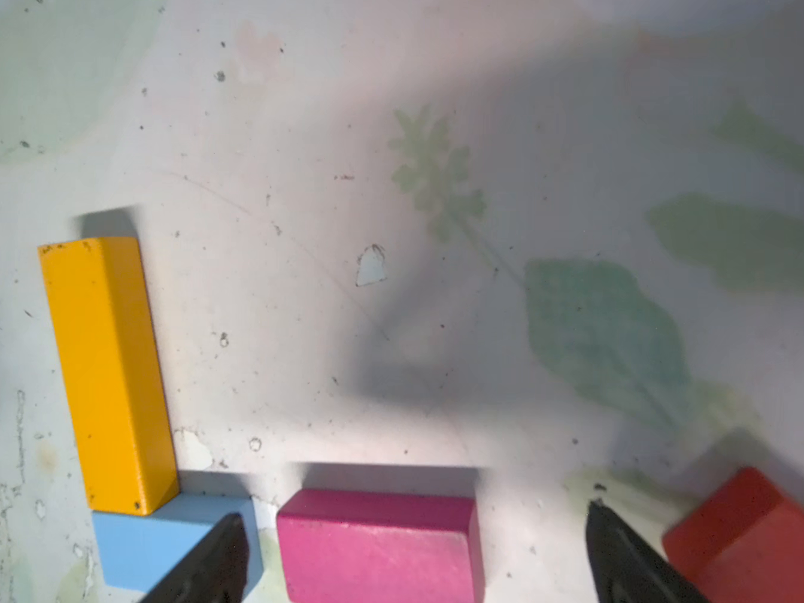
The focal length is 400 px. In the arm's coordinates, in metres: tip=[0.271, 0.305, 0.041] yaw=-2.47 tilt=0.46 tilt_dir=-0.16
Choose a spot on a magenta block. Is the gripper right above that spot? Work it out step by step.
Magenta block: pixel (379, 551)
Going straight down, the gripper lands at: (435, 460)
Offset right in the image ≈ -0.013 m
Offset up in the image ≈ -0.021 m
Image right, in the arm's axes = (cos(yaw), sin(yaw)) = (cos(-2.47), sin(-2.47)) = (-0.783, -0.622)
Image up, in the arm's axes = (-sin(yaw), cos(yaw)) = (0.622, -0.783)
Move = offset right · image right + offset up · image up = -0.013 · (-0.783, -0.622) + (-0.021) · (0.622, -0.783) = (-0.003, 0.025) m
Target = tip + move = (0.271, 0.305) + (-0.003, 0.025) = (0.268, 0.330) m
Distance to move = √((-0.003)² + 0.025²) = 0.025 m
Lined up (within 0.02 m)? 0.025 ≥ 0.02, so no
